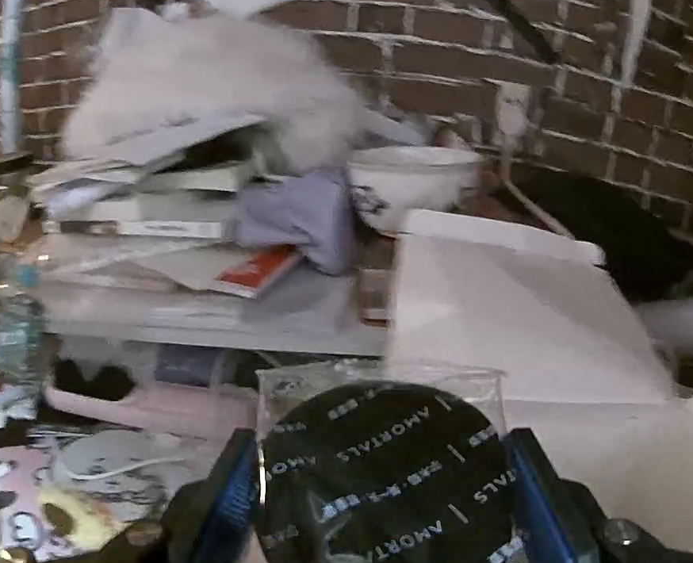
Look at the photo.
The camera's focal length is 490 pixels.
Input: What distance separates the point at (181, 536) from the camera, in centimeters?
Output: 7.2 cm
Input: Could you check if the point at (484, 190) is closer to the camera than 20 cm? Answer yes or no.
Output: no
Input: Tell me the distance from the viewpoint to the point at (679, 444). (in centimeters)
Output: 17.8 cm
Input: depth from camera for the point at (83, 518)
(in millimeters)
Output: 251 mm
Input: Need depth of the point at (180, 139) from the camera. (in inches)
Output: 16.3 in
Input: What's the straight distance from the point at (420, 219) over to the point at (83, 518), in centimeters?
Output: 30.2 cm
